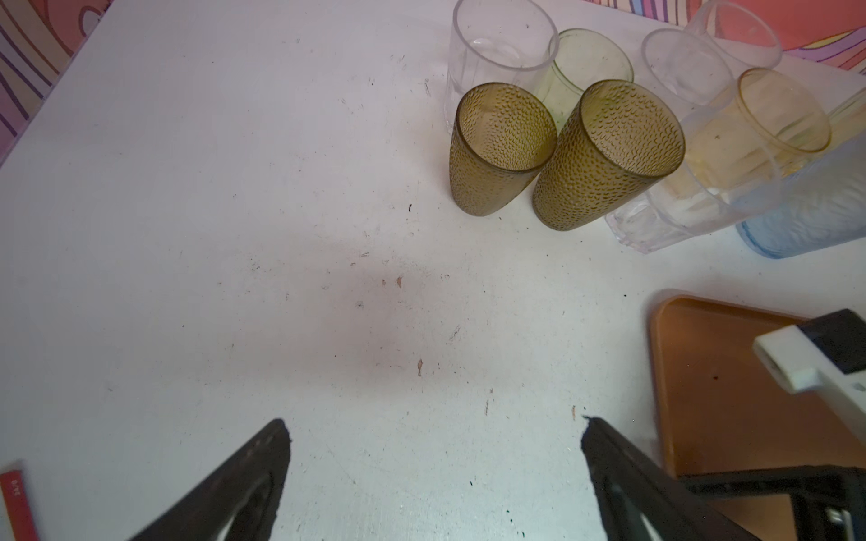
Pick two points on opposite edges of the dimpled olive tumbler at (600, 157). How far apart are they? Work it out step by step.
Actual size ~ 6.7 cm
Edge pixels: (571, 113), (628, 200)
Apparent size = sqrt((628 - 571)**2 + (200 - 113)**2) = 104 px
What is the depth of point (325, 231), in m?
0.248
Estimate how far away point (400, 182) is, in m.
0.274
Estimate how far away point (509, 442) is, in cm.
21.6
